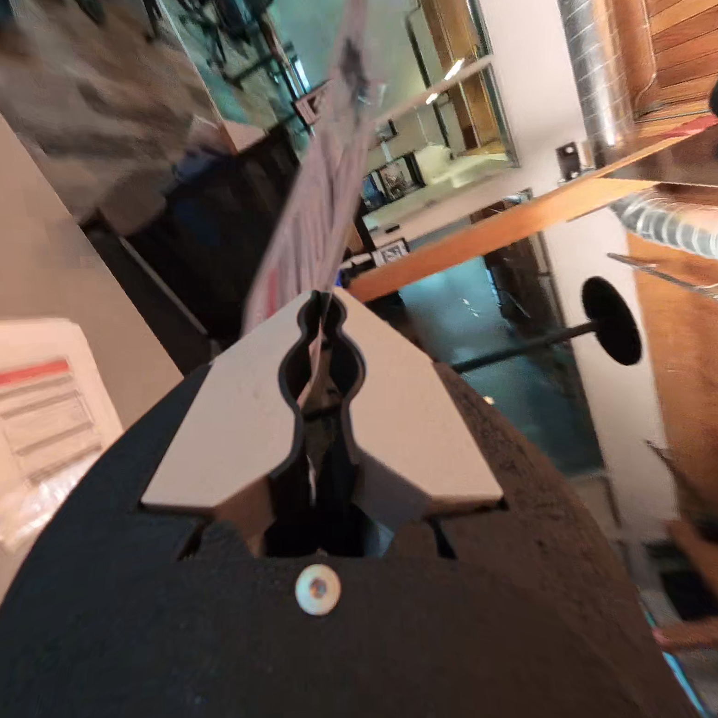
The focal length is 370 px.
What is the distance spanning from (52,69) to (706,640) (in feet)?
23.144

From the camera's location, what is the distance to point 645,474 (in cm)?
507.8

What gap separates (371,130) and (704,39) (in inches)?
154.55

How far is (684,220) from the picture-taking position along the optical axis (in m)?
2.246

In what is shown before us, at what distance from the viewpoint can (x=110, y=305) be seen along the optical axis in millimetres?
697

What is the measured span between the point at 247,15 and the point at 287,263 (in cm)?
479.1

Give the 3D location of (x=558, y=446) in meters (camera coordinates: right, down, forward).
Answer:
(2.454, 1.049, 5.022)

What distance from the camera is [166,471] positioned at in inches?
2.68

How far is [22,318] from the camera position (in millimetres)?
529

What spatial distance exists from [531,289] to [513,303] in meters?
0.230

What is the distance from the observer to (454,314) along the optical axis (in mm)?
4274

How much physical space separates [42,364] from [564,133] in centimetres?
410.0

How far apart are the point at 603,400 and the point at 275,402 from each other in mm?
5327

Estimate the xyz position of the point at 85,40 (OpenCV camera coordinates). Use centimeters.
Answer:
(-157.5, -183.5, 186.8)

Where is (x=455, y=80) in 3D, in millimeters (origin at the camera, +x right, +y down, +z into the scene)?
(835, -2457, 3185)

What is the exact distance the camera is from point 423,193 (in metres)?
4.348

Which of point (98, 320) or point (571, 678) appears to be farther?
point (98, 320)

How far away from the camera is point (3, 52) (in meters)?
1.354

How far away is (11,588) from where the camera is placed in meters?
0.051
